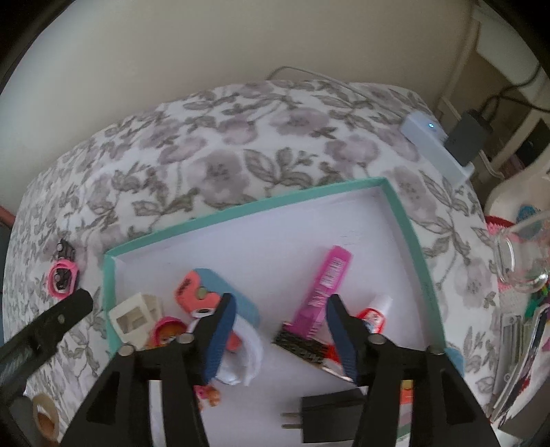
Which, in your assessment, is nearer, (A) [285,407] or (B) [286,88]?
(A) [285,407]

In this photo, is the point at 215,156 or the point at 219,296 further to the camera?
the point at 215,156

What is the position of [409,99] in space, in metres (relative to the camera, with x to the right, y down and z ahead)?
(0.233, -0.255, 0.257)

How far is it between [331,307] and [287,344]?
6.4 cm

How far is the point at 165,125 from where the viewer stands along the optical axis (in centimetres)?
26.1

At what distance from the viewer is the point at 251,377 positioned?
0.124 meters

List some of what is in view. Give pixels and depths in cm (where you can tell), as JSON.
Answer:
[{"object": "clear glass", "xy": [518, 254]}, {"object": "tape roll", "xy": [45, 415]}, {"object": "teal-rimmed white box", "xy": [410, 234], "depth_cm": 15.7}, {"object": "pink tube", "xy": [327, 281], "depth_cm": 15.5}, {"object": "toy pup", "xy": [165, 330], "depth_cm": 13.6}, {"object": "small glue bottle", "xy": [376, 311], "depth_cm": 14.1}]

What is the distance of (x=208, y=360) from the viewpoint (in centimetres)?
6.8

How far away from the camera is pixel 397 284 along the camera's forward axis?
0.547ft

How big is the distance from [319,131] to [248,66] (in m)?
0.208

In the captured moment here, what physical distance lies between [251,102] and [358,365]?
32.3cm

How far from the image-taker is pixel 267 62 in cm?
27.0

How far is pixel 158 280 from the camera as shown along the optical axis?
0.181m

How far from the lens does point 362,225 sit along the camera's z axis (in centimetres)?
18.6

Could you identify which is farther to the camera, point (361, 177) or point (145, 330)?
point (361, 177)

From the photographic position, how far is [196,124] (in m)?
0.252

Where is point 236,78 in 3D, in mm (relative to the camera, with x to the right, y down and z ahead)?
(-77, -299, 296)

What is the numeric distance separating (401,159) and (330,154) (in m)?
0.092
